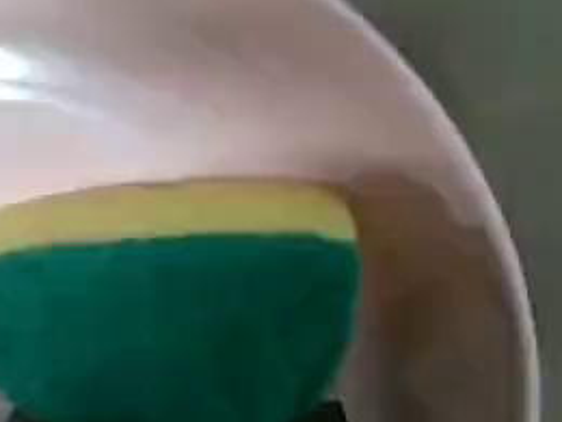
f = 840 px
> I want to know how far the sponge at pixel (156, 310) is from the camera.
12.7 centimeters
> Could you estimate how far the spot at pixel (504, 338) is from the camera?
14.3 centimeters
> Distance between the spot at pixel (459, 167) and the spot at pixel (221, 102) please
4.3 centimeters
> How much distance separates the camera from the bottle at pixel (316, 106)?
I'd need a view that shows the bottle, and this one doesn't.
